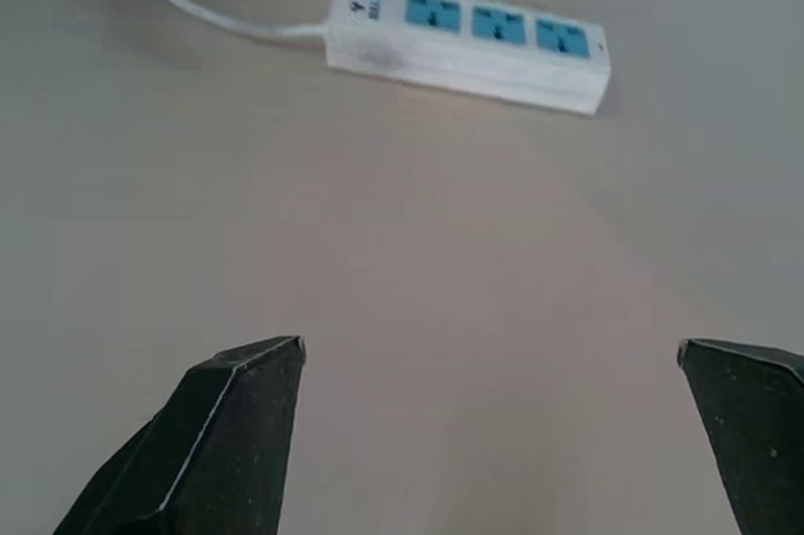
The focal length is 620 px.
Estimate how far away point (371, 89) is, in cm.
39.6
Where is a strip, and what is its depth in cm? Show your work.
Location: (468, 43)
Edges: (329, 18), (608, 74)
Size in the image = sqrt((608 - 329)**2 + (74 - 18)**2) = 285 px
Real size ~ 17.9 cm
Depth = focal length * real size / size in the image = 620 * 17.9 / 285 = 38.9 cm
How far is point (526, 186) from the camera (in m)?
0.380
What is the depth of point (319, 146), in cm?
35.7
